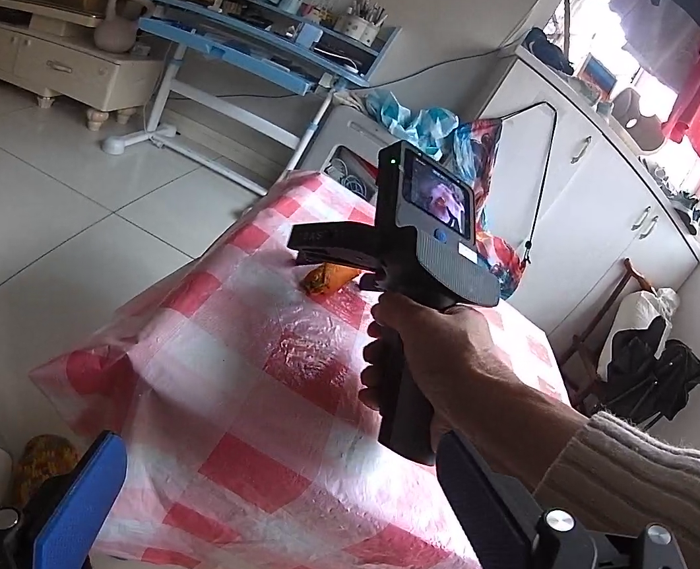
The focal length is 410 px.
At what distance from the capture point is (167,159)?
4.440ft

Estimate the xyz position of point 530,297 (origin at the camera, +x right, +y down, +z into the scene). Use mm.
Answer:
(721, 37, 1509)

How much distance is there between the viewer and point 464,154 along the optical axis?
4.150 ft

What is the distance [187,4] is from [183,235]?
2.284 ft

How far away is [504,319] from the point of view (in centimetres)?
61.1

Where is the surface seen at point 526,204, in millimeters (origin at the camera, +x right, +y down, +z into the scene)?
(640, -292, 1344)

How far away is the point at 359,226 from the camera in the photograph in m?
0.270

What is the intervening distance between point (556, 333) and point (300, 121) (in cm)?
133.3

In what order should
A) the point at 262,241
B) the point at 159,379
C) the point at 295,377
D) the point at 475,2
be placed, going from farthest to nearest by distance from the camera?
the point at 475,2 → the point at 262,241 → the point at 295,377 → the point at 159,379

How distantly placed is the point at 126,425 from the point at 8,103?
5.581 ft

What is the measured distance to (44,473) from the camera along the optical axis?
0.368 m

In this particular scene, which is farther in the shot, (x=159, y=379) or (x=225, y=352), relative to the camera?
(x=225, y=352)

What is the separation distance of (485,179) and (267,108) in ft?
2.794

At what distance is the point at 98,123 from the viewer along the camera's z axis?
1233mm

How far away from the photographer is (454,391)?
0.194 meters

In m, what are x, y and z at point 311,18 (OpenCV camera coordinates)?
(-0.095, -0.988, 1.274)

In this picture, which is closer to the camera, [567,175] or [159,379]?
[159,379]

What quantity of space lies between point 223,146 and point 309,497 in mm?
1606

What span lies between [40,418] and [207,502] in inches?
17.24

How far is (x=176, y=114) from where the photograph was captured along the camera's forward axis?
4.950 feet

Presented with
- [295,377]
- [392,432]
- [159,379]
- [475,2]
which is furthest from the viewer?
[475,2]

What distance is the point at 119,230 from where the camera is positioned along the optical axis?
3.016 feet

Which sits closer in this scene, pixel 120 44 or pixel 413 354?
pixel 413 354
